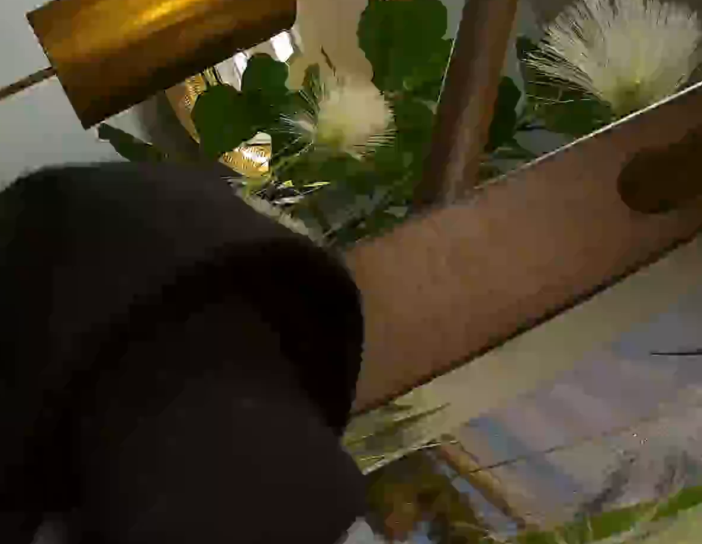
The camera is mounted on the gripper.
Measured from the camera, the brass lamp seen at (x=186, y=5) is 34.8 inches away.
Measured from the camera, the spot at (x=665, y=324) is 41.1 inches away.
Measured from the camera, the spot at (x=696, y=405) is 32.2 inches away.
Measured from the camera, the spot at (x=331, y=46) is 59.9 inches away.
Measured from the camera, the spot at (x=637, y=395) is 34.9 inches away.
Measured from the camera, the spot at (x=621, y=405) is 34.7 inches away.
